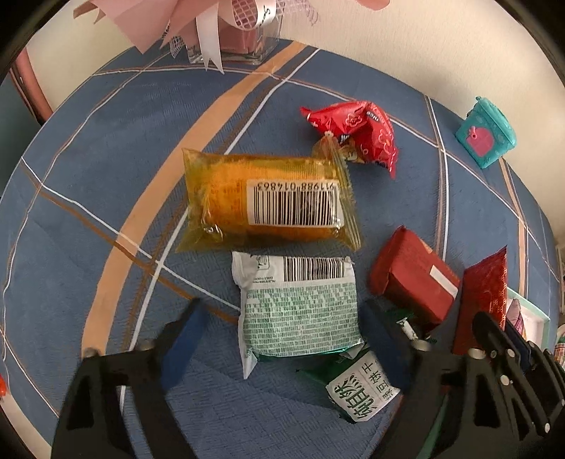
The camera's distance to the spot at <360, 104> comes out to 5.2 in.
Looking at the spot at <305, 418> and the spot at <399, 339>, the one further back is the spot at <305, 418>.
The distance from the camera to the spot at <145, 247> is 5.0 in.
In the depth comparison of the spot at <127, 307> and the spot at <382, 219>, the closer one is the spot at <127, 307>.
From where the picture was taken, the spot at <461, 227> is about 6.2 in away.
